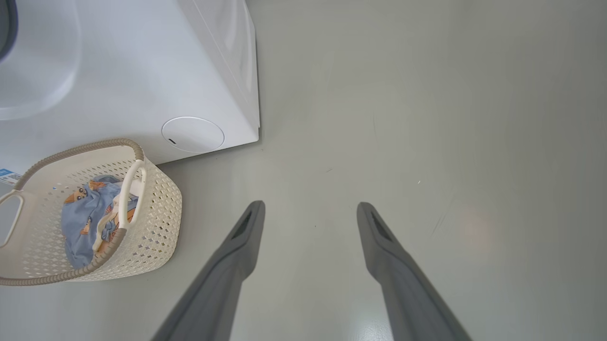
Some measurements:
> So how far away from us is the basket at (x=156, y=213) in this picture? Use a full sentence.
Along the camera's viewing axis, the basket at (x=156, y=213) is 372 mm out.
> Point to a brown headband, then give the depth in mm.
This image doesn't seem to have a brown headband in it.
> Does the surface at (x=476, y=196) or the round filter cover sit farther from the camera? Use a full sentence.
Seen from the camera, of the surface at (x=476, y=196) and the round filter cover the further one is the round filter cover.
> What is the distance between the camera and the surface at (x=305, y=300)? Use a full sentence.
Judging by eye, the surface at (x=305, y=300) is 339 mm from the camera.
